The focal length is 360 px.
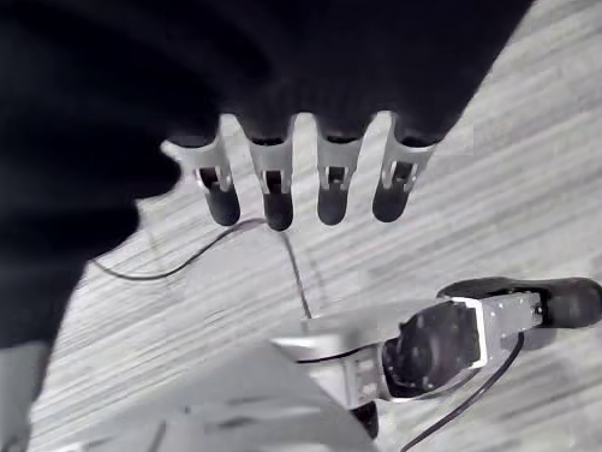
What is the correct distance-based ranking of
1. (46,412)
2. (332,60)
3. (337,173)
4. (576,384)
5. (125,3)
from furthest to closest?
(46,412), (576,384), (337,173), (332,60), (125,3)

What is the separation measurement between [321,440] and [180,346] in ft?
1.750

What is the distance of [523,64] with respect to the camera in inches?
23.89

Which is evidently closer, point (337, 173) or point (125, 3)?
point (125, 3)

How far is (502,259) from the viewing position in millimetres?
526

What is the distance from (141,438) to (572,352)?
1.833ft

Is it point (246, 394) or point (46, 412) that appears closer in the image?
point (246, 394)

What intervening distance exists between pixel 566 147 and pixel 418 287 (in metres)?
0.309

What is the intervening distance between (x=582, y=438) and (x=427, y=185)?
0.413 meters

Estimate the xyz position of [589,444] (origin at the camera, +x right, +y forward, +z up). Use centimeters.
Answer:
(38.1, 43.1, -28.7)

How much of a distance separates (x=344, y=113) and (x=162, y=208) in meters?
0.682

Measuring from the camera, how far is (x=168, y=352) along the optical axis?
0.613m

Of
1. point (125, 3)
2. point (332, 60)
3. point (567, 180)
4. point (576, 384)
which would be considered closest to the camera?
point (125, 3)

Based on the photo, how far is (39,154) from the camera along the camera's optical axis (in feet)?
0.168

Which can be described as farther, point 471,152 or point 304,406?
point 471,152

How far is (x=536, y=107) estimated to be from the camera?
580 mm

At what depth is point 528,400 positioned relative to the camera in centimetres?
46.5

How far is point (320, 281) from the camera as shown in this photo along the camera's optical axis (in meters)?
0.586

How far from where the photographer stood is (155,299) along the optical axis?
2.147 ft

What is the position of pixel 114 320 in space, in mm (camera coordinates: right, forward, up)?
(-344, 662, -176)

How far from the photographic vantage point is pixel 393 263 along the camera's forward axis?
0.564 meters

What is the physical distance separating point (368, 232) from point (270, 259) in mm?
172

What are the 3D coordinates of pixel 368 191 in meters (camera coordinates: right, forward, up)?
(0.115, 0.611, 0.056)
